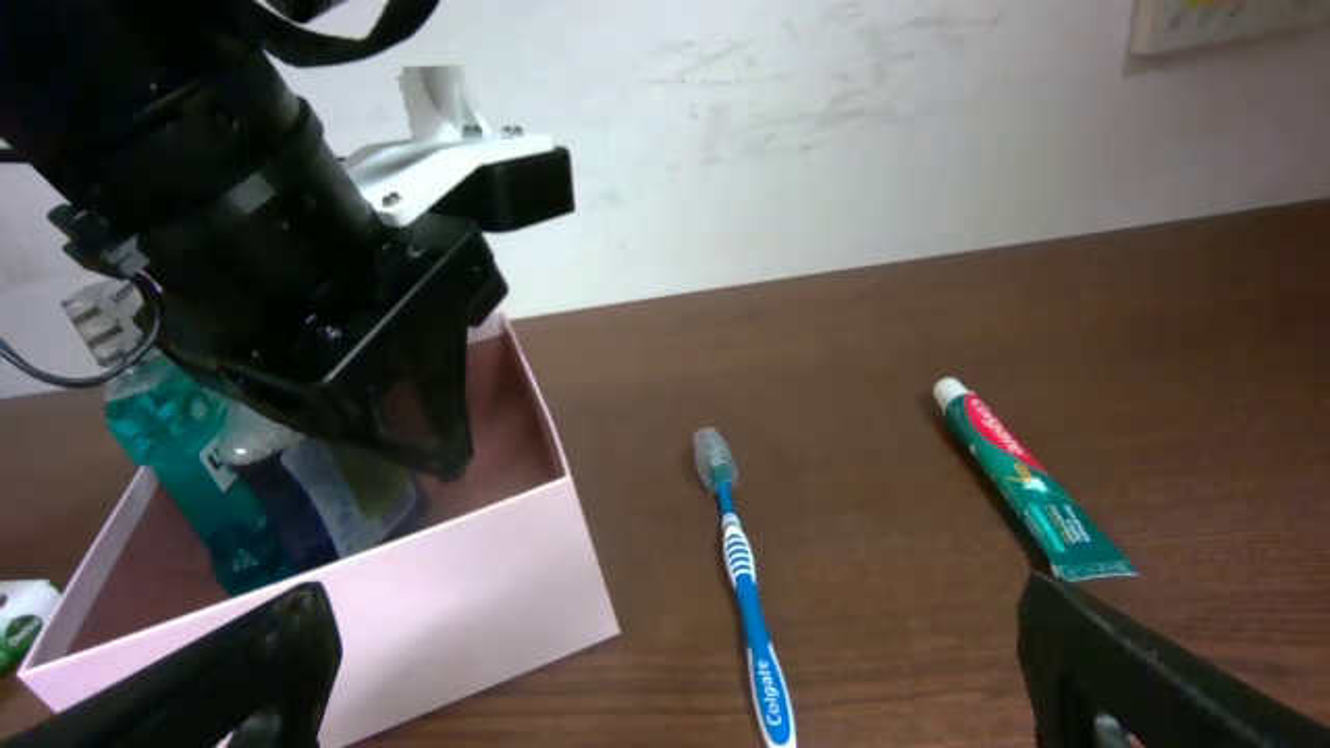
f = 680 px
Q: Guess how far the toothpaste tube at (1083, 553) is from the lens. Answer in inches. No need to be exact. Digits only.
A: 11
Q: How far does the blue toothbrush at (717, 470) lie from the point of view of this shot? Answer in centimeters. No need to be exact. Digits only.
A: 37
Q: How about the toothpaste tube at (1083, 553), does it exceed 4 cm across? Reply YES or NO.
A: NO
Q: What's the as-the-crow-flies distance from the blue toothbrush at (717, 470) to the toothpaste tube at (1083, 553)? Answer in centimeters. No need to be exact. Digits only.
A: 17
